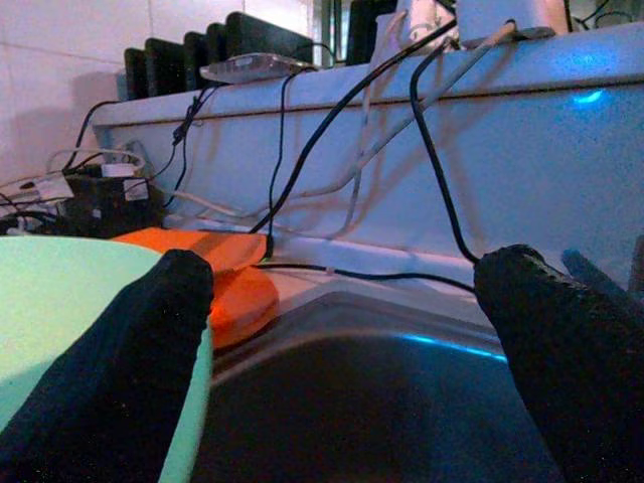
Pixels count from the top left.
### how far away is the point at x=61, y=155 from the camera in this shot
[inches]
30.6

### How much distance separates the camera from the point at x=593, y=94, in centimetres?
31.9

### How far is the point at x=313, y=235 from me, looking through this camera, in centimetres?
54.1

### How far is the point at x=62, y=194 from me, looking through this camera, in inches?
26.4

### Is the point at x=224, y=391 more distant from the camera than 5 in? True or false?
true

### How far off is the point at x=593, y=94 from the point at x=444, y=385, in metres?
0.269

